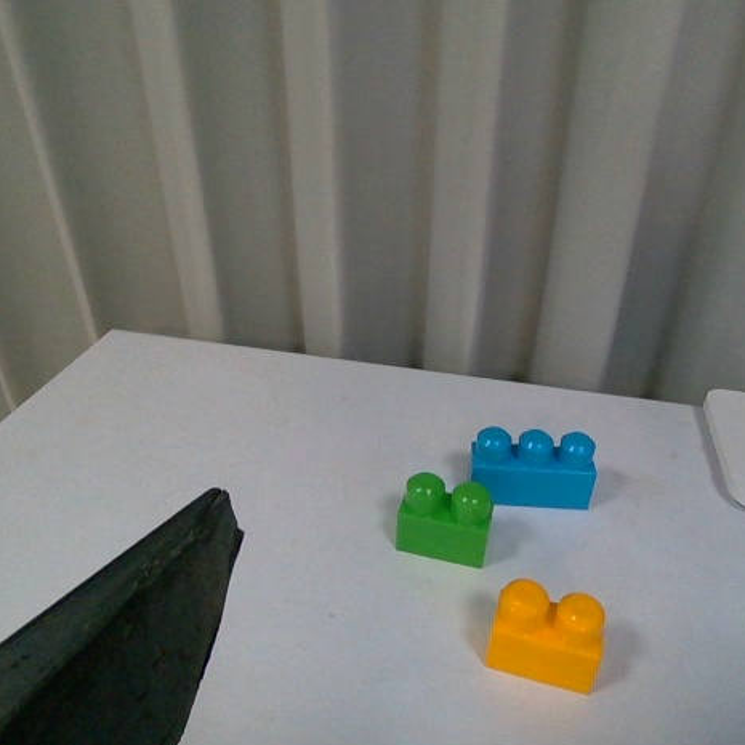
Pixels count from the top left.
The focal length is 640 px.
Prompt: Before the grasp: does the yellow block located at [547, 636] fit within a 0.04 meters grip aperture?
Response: No

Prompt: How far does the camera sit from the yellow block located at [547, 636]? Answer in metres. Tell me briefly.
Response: Maybe 0.36 meters.

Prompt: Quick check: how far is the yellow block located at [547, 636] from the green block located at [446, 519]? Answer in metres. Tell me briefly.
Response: About 0.11 meters, straight-line.

